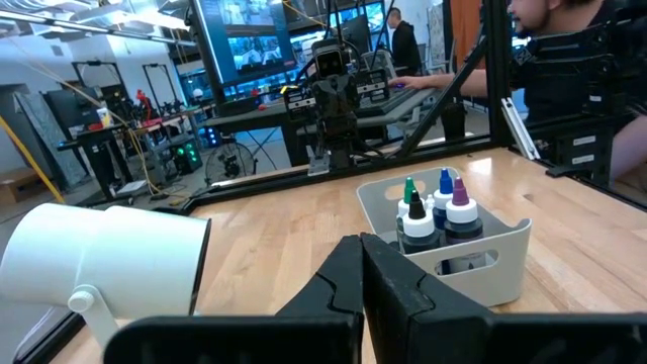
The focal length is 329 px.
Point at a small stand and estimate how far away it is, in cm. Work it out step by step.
Position in the image: (97, 316)
Edge pixels: (85, 321), (105, 304)
Apparent span = sqrt((105 - 85)^2 + (321 - 304)^2) = 26 px
Actual span: about 2.1 cm
Distance = focal length * actual span / apparent span = 329 * 2.1 / 26 = 26.6 cm
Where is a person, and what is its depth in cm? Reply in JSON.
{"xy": [552, 109], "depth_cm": 79.6}
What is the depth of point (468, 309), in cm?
5.8
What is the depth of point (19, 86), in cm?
402.2
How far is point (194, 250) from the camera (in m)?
0.302
